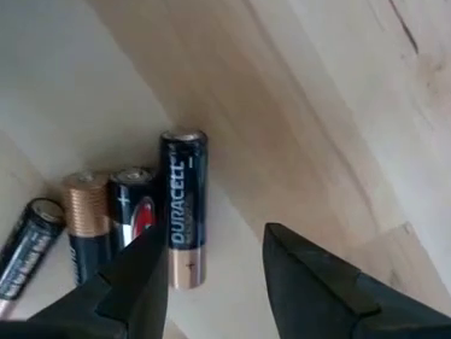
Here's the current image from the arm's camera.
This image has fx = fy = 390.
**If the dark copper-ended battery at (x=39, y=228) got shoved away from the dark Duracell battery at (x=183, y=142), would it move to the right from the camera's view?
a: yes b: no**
b

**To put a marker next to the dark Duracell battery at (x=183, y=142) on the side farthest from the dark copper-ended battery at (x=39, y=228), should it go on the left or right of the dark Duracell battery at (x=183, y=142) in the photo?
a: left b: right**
b

